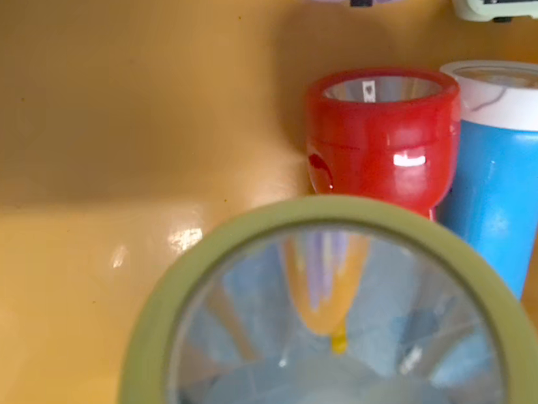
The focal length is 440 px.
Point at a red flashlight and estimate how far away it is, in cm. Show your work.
Pixel: (384, 116)
Opposite edges: (307, 135), (458, 146)
Size in the image = √((458 - 307)² + (146 - 135)²) = 151 px
True size ≈ 4.2 cm
Distance from the camera = focal length · true size / size in the image = 440 · 4.2 / 151 = 12.2 cm
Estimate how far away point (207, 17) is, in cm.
13.2
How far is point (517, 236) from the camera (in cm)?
15.1
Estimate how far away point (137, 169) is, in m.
0.139
